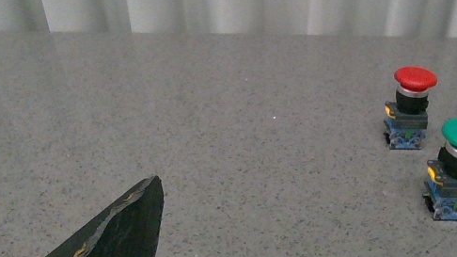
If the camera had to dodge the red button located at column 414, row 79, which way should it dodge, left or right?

Left

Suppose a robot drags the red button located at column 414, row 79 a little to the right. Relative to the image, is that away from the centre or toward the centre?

Away from the centre

